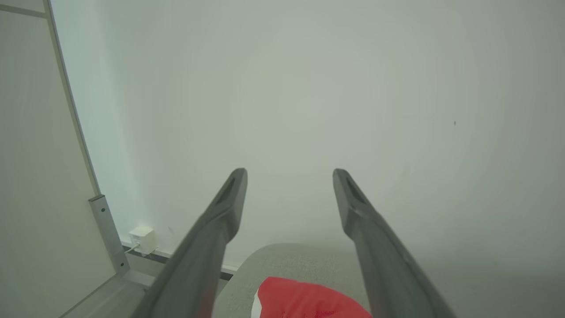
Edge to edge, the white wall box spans 10 cm.
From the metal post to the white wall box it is 11 cm.
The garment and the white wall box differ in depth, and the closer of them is the garment.
